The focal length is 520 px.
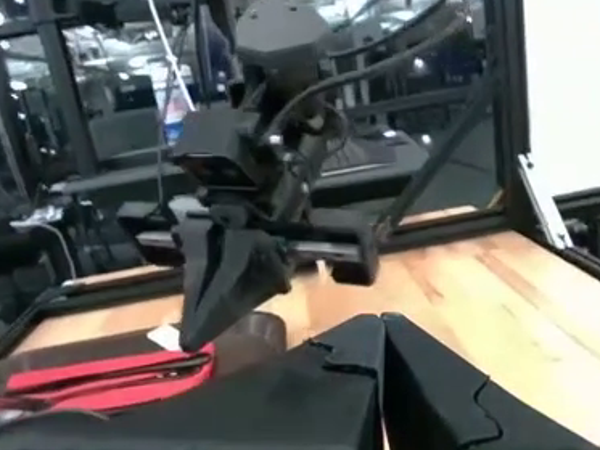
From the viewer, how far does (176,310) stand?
2.288ft

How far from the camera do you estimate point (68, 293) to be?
804 mm

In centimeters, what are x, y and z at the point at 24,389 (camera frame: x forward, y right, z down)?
(54.0, -28.5, 17.1)

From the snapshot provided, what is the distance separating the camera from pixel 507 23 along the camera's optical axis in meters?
0.685

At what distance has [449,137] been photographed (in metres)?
0.724

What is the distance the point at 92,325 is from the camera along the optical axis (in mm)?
701

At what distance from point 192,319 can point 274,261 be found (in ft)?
0.212

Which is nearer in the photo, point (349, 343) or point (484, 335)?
point (349, 343)

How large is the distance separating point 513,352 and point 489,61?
1.404ft

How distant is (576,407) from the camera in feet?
1.217

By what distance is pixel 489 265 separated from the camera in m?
0.655

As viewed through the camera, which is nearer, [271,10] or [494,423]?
[494,423]

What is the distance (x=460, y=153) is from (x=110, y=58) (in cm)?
258.4

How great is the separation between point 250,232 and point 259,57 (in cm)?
11.0

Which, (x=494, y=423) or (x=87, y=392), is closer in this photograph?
(x=494, y=423)

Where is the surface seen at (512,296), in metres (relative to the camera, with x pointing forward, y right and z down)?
(0.562, 0.235, 0.079)

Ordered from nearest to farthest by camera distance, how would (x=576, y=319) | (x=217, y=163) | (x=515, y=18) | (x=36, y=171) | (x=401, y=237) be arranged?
1. (x=217, y=163)
2. (x=576, y=319)
3. (x=515, y=18)
4. (x=401, y=237)
5. (x=36, y=171)

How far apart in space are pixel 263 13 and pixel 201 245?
0.164m

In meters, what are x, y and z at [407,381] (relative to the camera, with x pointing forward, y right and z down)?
(0.076, 0.016, 0.023)

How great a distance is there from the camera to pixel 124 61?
2.939m

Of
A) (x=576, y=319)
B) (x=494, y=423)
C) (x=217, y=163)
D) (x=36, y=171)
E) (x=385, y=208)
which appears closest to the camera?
(x=494, y=423)

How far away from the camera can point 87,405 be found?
0.481 m

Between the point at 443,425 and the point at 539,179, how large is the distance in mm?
736
